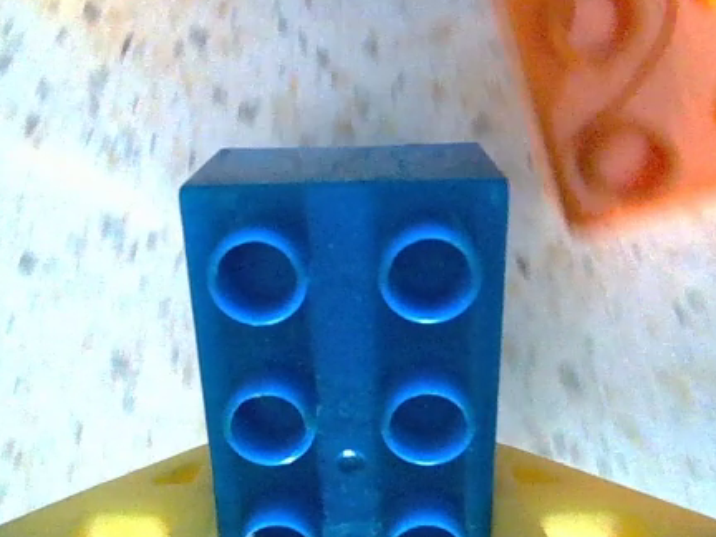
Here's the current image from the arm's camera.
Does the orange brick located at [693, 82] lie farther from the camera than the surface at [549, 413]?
no
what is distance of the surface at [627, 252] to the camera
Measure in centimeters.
9.7
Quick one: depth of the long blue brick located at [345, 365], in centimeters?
6.9
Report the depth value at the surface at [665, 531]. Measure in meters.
0.067
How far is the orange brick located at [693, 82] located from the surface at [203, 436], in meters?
0.095
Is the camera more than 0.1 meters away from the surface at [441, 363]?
no
